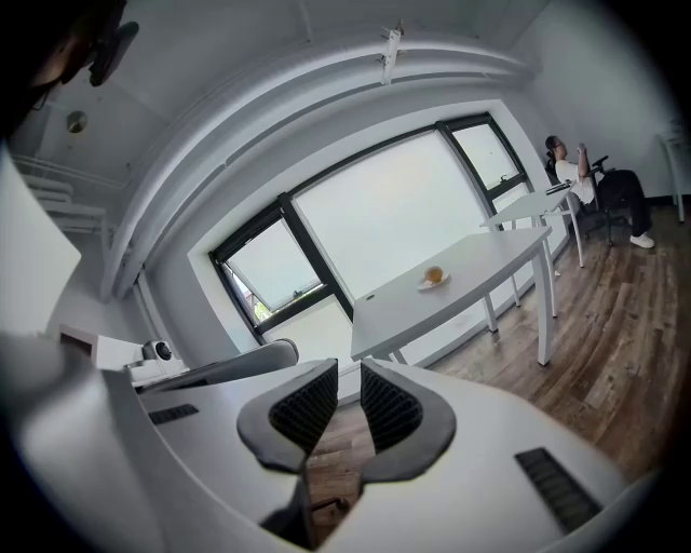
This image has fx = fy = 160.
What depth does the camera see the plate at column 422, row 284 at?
Around 0.67 meters.
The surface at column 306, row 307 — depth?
Around 1.35 meters.
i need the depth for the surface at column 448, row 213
Around 1.30 meters.
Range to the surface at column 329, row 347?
Around 1.44 meters.
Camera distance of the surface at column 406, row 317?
Around 0.51 meters.
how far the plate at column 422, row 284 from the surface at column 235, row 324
Around 1.46 meters.
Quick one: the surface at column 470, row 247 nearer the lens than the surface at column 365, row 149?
Yep.
